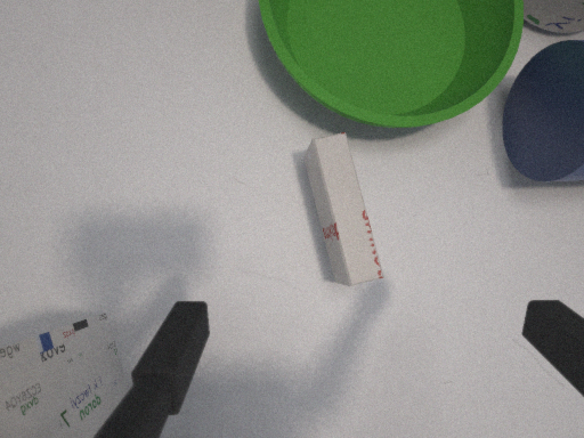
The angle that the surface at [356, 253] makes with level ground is 0 deg.
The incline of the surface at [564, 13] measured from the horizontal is 90 deg.
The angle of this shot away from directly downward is 9 deg.
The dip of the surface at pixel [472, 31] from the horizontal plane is 61 deg.
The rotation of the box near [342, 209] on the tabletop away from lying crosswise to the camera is 76 deg.
